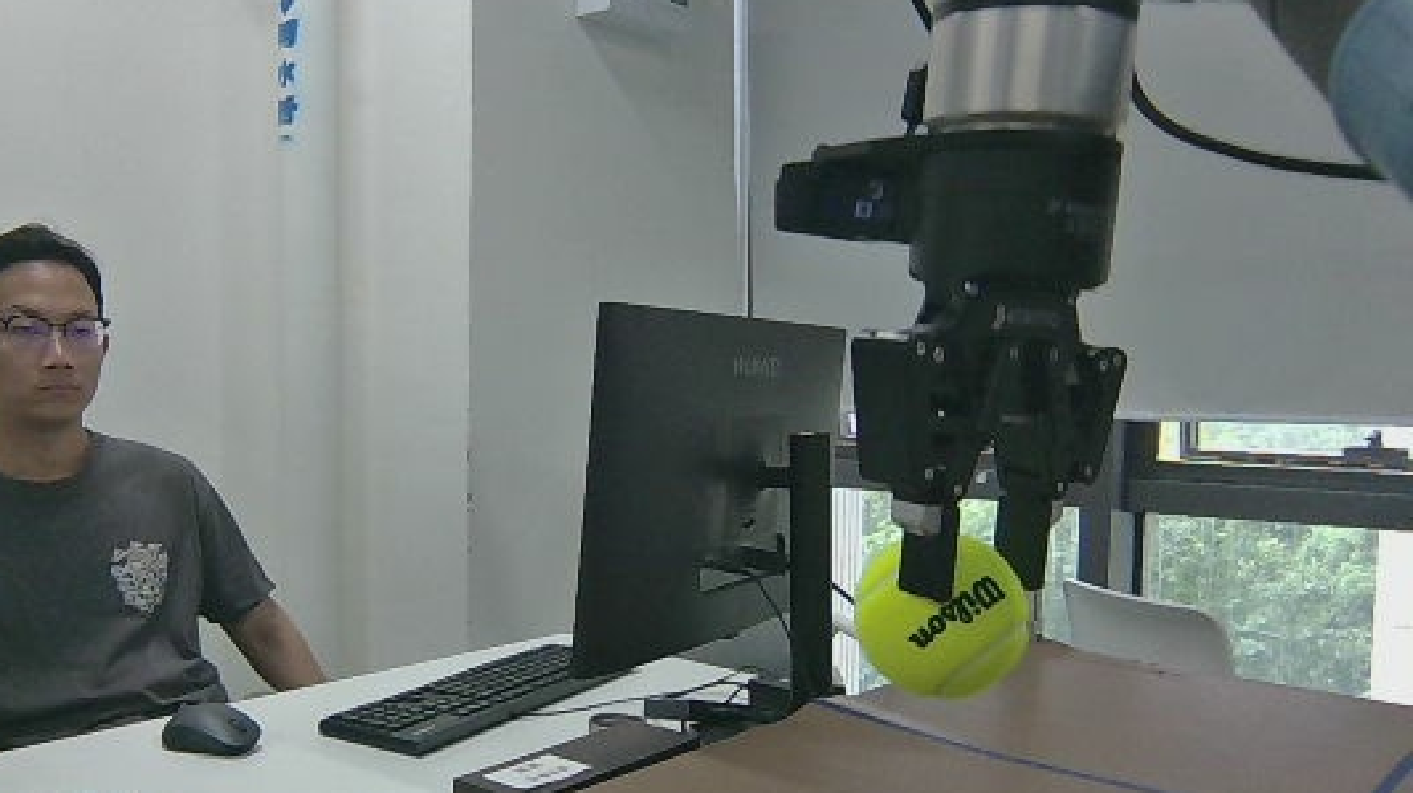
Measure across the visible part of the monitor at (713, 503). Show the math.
Actual size: about 31.7 cm
Edges: (702, 646), (729, 315)
Apparent size = sqrt((729 - 702)^2 + (646 - 315)^2) = 332 px
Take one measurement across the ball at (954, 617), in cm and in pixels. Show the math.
Actual size: about 6.3 cm
Edges: (858, 629), (1027, 608)
Apparent size = sqrt((1027 - 858)^2 + (629 - 608)^2) = 170 px
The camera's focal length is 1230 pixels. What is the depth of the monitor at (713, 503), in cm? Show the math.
Distance from the camera = focal length * actual size / apparent size = 1230 * 31.7 / 332 = 117.4 cm
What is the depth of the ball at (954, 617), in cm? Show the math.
Distance from the camera = focal length * actual size / apparent size = 1230 * 6.3 / 170 = 45.6 cm
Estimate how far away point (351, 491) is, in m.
2.600
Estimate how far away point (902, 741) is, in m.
0.971
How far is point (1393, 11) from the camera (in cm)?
40.1
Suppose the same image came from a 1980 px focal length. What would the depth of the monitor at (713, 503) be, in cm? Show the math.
Distance from the camera = focal length * actual size / apparent size = 1980 * 31.7 / 332 = 189.1 cm
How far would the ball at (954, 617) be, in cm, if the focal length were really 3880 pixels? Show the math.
Distance from the camera = focal length * actual size / apparent size = 3880 * 6.3 / 170 = 143.8 cm
